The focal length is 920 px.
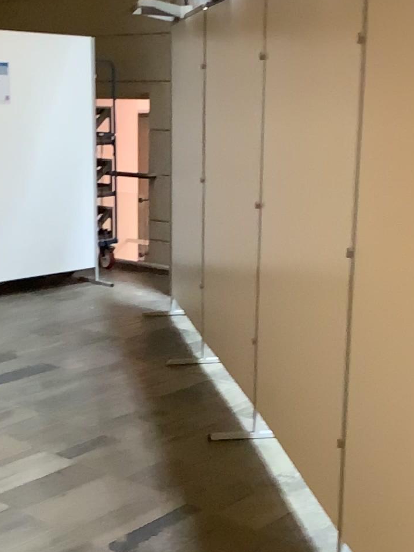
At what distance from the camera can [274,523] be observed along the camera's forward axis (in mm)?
3281

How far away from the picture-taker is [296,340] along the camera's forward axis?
11.1 ft

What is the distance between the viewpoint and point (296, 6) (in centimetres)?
331

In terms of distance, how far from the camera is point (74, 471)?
3.72m

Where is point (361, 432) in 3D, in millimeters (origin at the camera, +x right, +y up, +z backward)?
(451, -457, -2702)

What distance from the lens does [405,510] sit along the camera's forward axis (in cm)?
239

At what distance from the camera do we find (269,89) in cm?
371

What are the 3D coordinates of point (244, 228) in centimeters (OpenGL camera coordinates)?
(17, 22, -422)

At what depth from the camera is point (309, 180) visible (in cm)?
318

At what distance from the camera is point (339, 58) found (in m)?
2.84

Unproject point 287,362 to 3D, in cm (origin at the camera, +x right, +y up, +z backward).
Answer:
(30, -33, -350)

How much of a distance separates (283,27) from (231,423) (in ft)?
5.95

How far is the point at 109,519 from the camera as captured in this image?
3291 mm
